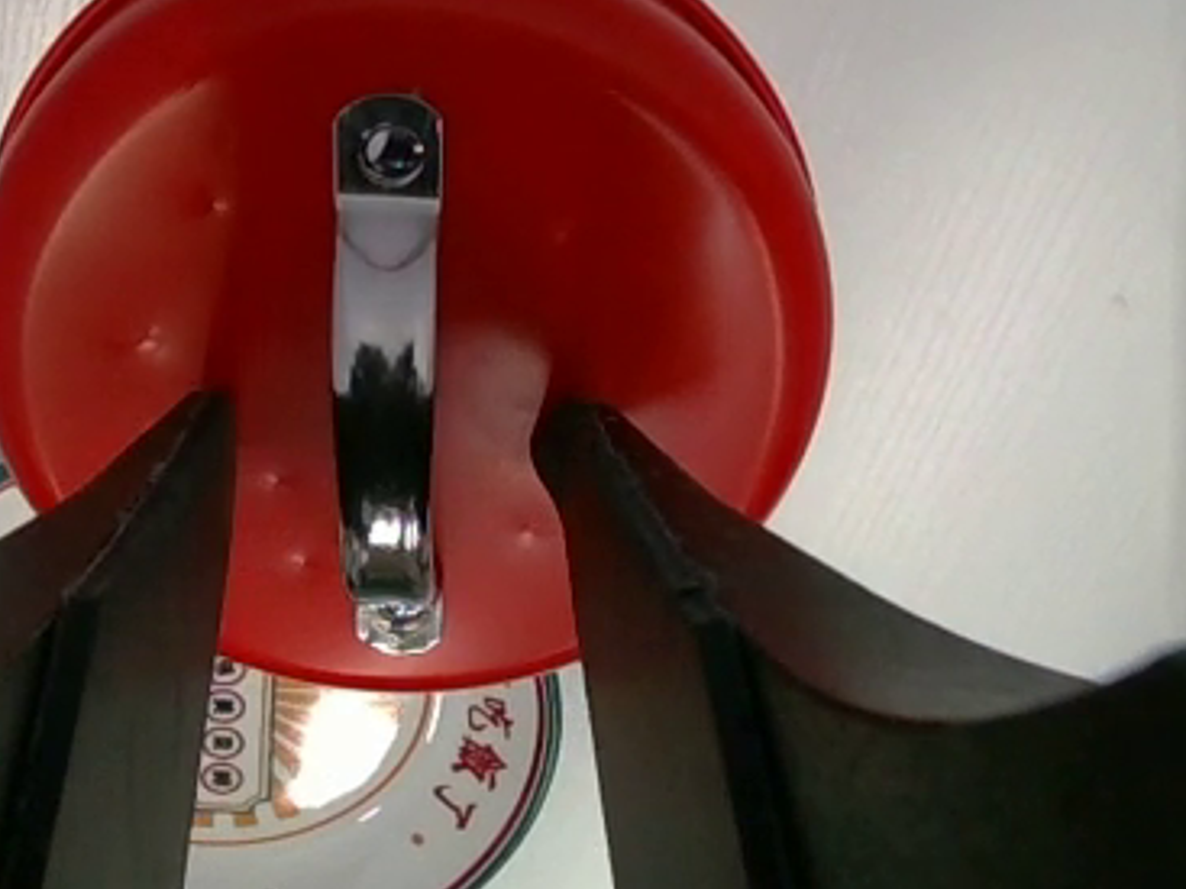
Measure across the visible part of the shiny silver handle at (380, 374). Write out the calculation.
True span ≈ 1.1 cm
Edge pixels: (334, 374), (434, 374)
Span in the image = 434 - 334 = 100 px
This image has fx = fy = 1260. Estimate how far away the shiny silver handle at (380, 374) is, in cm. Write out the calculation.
Distance from the camera = focal length × true span / span in the image = 1260 × 1.1 / 100 = 13.9 cm
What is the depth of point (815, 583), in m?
0.09
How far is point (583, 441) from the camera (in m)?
0.13
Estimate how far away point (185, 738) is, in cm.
11.6
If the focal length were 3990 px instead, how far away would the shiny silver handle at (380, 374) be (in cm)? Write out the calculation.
Distance from the camera = focal length × true span / span in the image = 3990 × 1.1 / 100 = 43.9 cm
